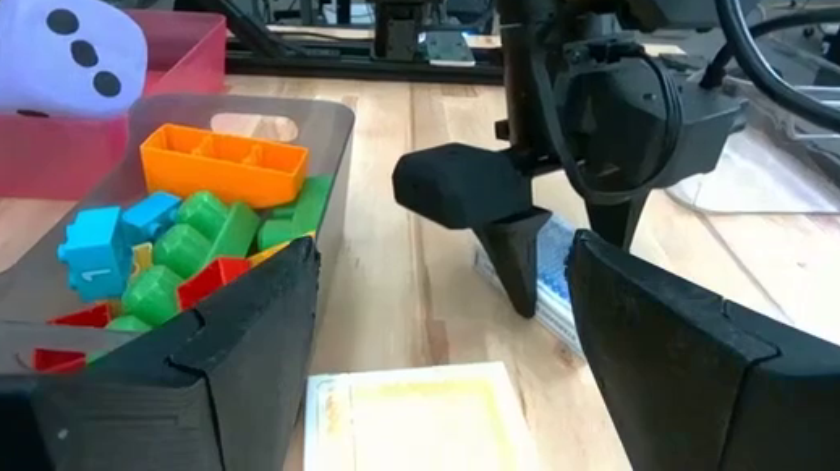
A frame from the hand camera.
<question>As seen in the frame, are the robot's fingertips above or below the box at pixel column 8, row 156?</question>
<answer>In the frame, the robot's fingertips are below the box at pixel column 8, row 156.</answer>
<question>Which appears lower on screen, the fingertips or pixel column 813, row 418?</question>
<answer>In the picture, pixel column 813, row 418 appears lower than the fingertips.</answer>
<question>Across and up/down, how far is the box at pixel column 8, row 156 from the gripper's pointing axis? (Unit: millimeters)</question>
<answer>You'd move 270 millimeters left and 53 millimeters down.</answer>
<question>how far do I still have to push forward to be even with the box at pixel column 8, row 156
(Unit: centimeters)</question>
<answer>That'd be 23.2 centimeters.</answer>
